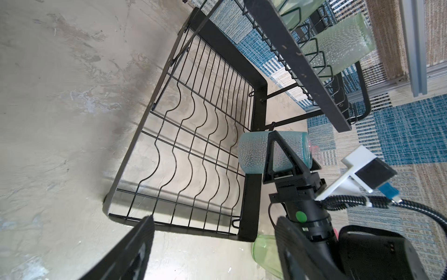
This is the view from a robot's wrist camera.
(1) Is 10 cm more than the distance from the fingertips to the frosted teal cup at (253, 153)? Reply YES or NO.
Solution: NO
